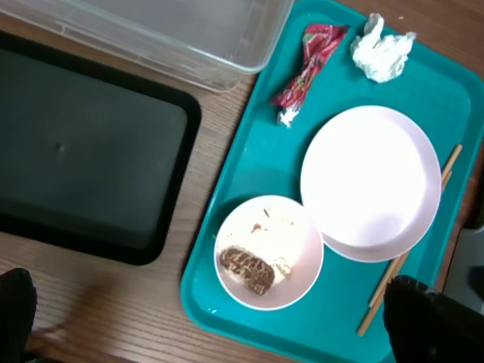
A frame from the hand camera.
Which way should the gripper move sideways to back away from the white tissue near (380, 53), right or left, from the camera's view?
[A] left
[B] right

A

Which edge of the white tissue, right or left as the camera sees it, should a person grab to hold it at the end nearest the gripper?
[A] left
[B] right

A

